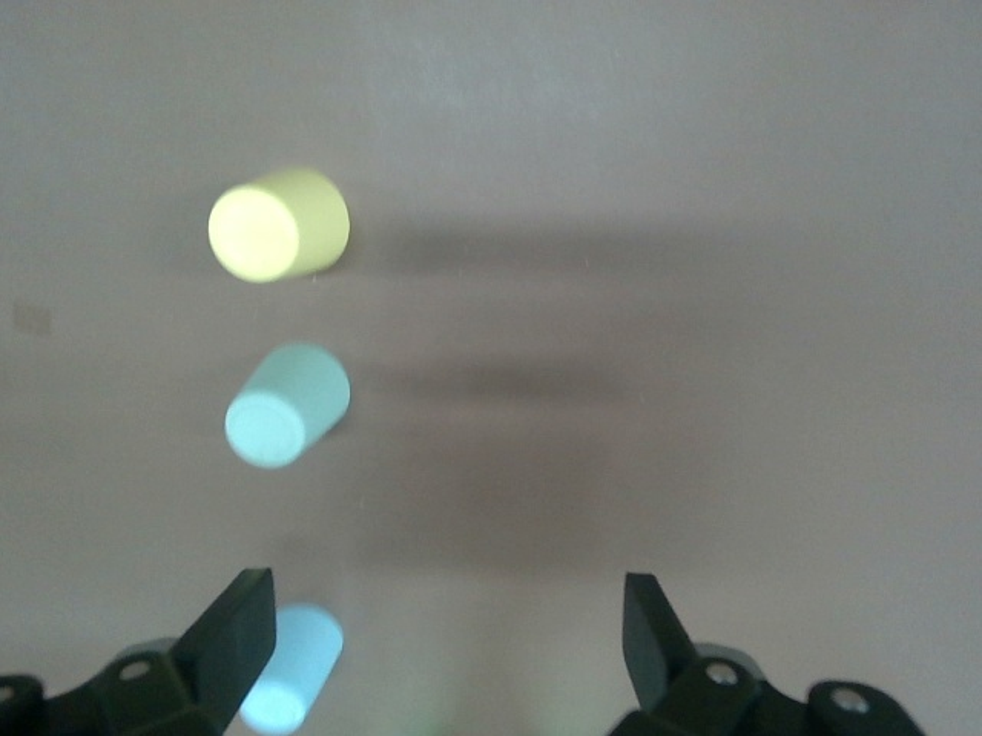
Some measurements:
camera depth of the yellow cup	357mm.
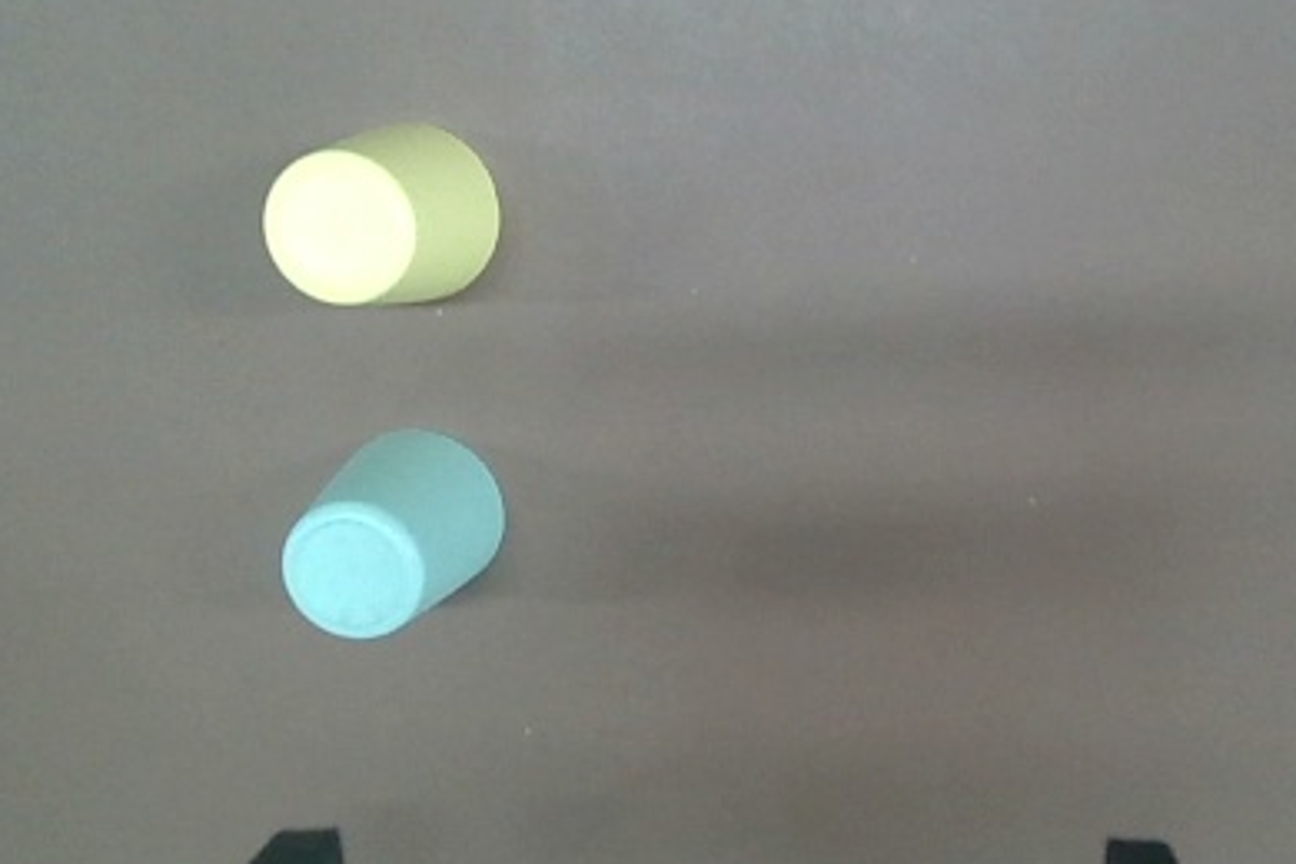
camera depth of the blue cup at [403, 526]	497mm.
